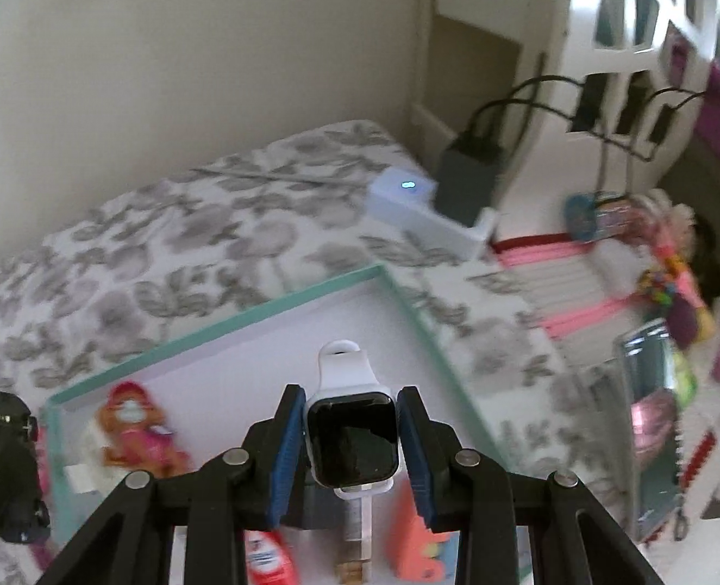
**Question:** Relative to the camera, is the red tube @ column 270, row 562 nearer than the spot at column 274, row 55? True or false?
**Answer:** True.

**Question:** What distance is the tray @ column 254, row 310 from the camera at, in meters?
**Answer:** 0.220 meters, roughly.

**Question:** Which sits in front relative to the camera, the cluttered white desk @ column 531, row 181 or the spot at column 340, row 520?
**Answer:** The spot at column 340, row 520.

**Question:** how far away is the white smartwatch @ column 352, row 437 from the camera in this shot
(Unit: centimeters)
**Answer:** It's roughly 11.1 centimeters from the lens.

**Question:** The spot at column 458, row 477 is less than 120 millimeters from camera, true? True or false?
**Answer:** True.

